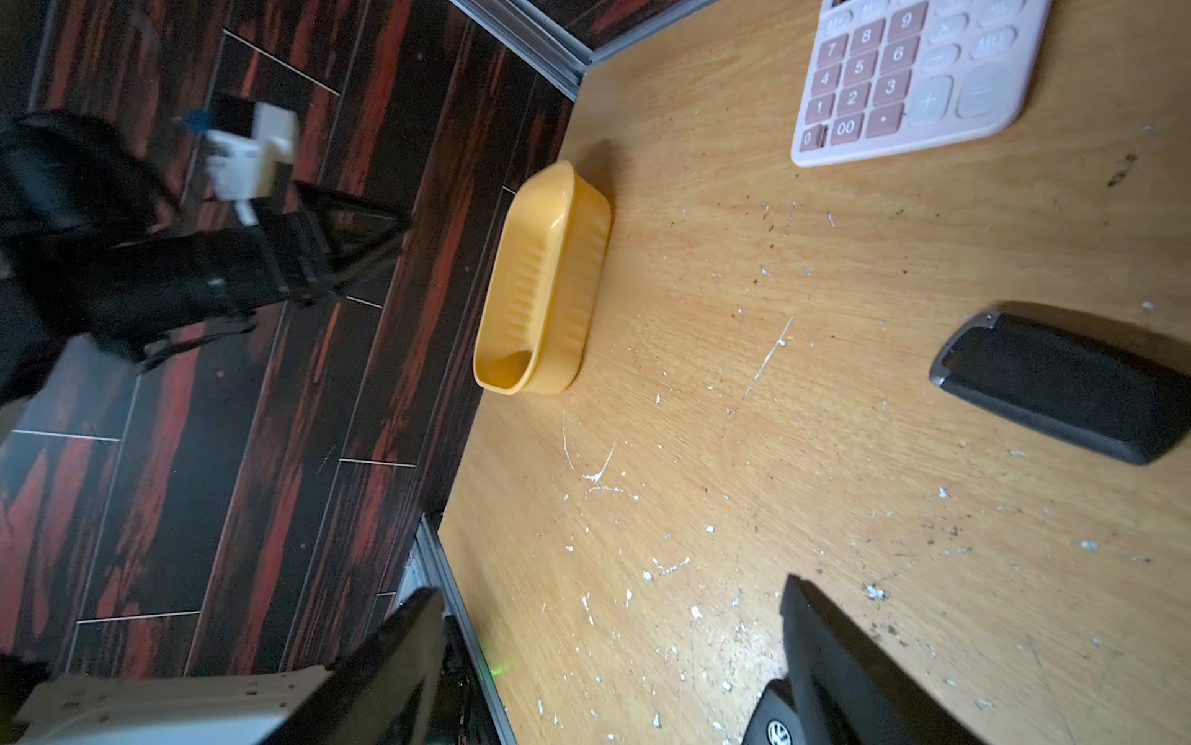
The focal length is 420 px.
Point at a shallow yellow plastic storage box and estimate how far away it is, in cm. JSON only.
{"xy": [539, 254], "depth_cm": 55.0}
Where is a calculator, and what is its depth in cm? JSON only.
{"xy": [920, 71], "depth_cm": 23.2}
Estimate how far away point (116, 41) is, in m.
0.417
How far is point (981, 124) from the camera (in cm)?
20.9
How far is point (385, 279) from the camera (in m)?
0.607
